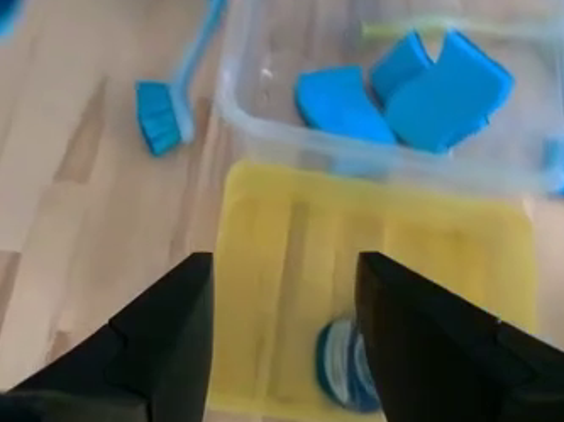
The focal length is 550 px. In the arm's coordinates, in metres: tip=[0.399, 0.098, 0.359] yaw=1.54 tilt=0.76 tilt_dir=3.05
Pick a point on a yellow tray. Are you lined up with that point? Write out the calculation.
Yellow tray: at (304, 219)
Going straight down, the gripper lands at: (231, 376)
Gap right in the image ≈ 0.065 m
Gap up in the image ≈ 0.133 m
Image right, in the arm's axes = (cos(yaw), sin(yaw)) = (cos(1.54), sin(1.54)) = (0.031, 1.000)
Image up, in the arm's axes = (-sin(yaw), cos(yaw)) = (-1.000, 0.031)
Move = gap right * image right + gap up * image up = 0.065 * (0.031, 1.000) + 0.133 * (-1.000, 0.031) = (-0.131, 0.069) m
Target = tip + move = (0.399, 0.098) + (-0.131, 0.069) = (0.268, 0.167) m
Distance to move = sqrt((-0.131)^2 + 0.069^2) = 0.148 m
Lined up (within 0.02 m)? 0.148 >= 0.02, so no
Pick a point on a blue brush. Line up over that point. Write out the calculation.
Blue brush: at (165, 111)
Going straight down, the gripper lands at: (231, 376)
Gap right in the image ≈ -0.061 m
Gap up in the image ≈ 0.219 m
Image right, in the arm's axes = (cos(yaw), sin(yaw)) = (cos(1.54), sin(1.54)) = (0.031, 1.000)
Image up, in the arm's axes = (-sin(yaw), cos(yaw)) = (-1.000, 0.031)
Move = gap right * image right + gap up * image up = -0.061 * (0.031, 1.000) + 0.219 * (-1.000, 0.031) = (-0.221, -0.054) m
Target = tip + move = (0.399, 0.098) + (-0.221, -0.054) = (0.178, 0.044) m
Distance to move = sqrt((-0.221)^2 + (-0.054)^2) = 0.228 m
Lined up to begin with (within 0.02 m)? 0.228 >= 0.02, so no
